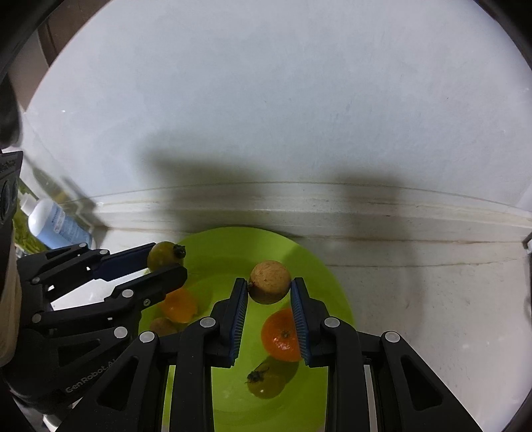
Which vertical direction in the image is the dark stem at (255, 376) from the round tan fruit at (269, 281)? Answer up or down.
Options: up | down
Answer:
down
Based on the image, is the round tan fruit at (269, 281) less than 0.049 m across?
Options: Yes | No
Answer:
Yes
